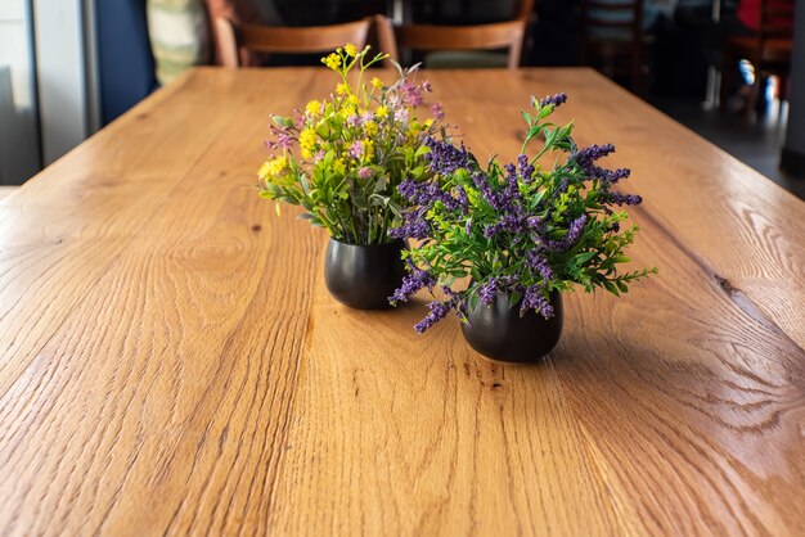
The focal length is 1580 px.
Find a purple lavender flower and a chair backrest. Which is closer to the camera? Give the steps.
Purple lavender flower: pixel (430, 195), depth: about 135.3 cm
Chair backrest: pixel (286, 39), depth: about 344.5 cm
Comparison: 135.3 < 344.5
Answer: purple lavender flower
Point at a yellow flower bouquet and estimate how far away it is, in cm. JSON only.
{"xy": [351, 150], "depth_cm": 143.2}
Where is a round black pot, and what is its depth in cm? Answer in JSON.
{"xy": [513, 330], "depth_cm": 137.8}
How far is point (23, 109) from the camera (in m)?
4.690
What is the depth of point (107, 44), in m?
4.868
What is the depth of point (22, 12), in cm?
465.5
